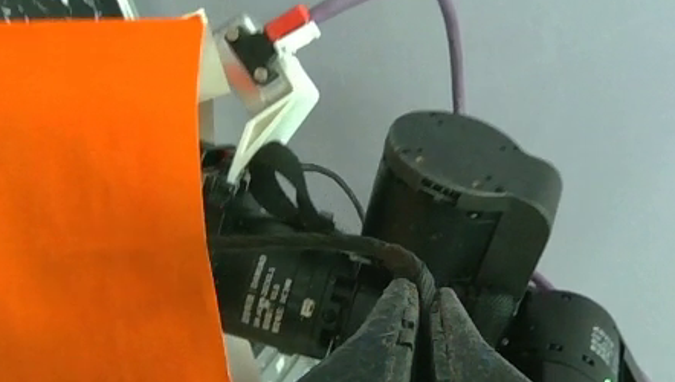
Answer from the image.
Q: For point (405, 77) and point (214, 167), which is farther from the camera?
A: point (405, 77)
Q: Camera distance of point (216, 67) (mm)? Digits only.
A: 281
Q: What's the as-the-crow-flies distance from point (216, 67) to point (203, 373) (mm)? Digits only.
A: 129
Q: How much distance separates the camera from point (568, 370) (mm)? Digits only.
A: 258
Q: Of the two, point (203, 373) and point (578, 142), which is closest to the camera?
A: point (203, 373)
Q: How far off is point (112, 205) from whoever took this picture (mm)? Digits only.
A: 198
